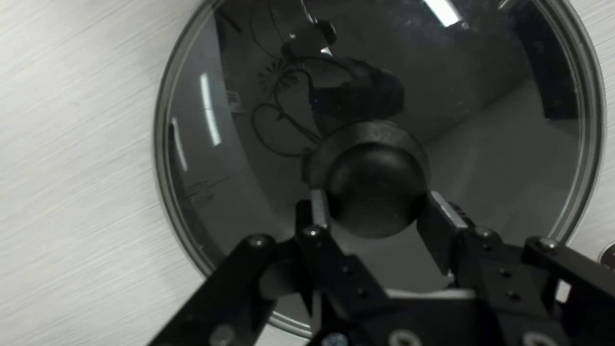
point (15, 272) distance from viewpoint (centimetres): 38.6
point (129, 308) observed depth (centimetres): 39.3
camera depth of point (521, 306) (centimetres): 8.5
